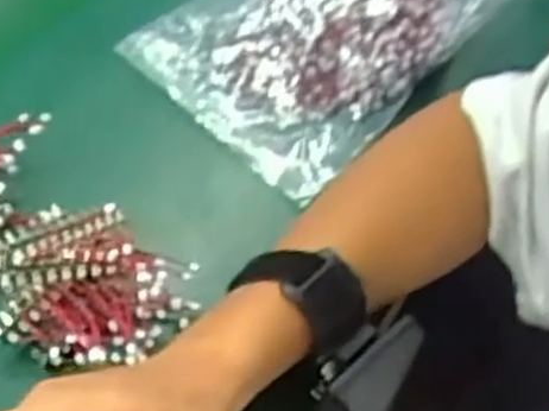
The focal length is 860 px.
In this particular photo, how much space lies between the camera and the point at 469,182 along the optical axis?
1.563ft

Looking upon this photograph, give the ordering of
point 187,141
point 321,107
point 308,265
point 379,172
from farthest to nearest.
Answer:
point 187,141 > point 321,107 > point 379,172 > point 308,265

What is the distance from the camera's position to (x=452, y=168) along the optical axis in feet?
1.558

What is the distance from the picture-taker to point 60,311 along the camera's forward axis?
1.450 feet

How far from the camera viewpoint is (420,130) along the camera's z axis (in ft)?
1.558

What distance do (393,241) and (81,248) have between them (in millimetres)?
163

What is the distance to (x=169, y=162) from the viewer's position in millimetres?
719

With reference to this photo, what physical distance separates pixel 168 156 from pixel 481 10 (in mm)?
280

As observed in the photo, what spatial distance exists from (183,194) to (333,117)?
22.8 cm

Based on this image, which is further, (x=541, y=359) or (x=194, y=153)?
(x=194, y=153)

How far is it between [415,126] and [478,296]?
171mm

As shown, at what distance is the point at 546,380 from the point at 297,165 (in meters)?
0.246

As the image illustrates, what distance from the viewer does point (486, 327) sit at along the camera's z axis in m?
0.601

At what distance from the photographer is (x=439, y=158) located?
47.5 cm

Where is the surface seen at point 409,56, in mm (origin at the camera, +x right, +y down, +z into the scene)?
(88, -97, 559)

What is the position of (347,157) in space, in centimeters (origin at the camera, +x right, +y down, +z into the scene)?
(4.5, -3.0, 53.1)

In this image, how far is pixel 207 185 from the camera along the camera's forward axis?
74.5cm

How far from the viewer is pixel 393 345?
42.7 centimetres

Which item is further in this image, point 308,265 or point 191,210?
point 191,210

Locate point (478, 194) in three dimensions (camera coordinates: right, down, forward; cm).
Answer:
(11.2, -0.6, 47.5)

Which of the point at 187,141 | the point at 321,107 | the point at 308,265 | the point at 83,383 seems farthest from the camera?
the point at 187,141

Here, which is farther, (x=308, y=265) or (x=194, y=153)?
(x=194, y=153)

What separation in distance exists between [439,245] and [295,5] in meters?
0.199
